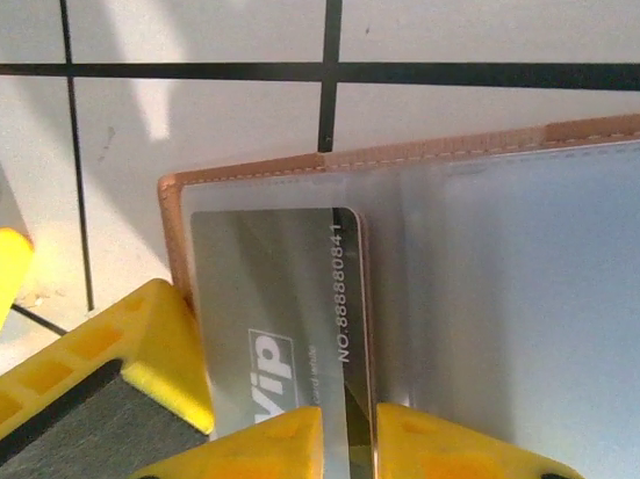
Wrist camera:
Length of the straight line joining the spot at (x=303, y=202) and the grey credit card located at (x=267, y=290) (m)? Best guess: 0.022 m.
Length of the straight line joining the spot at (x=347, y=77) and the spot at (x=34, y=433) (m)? Best guess: 0.089 m.
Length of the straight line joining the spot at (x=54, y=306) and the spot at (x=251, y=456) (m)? Best guess: 0.153 m.
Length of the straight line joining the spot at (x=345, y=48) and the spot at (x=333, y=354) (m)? Best guess: 0.063 m.
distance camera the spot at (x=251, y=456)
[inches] I'd say 2.7 in.
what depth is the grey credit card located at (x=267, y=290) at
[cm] 10.2 cm or so.
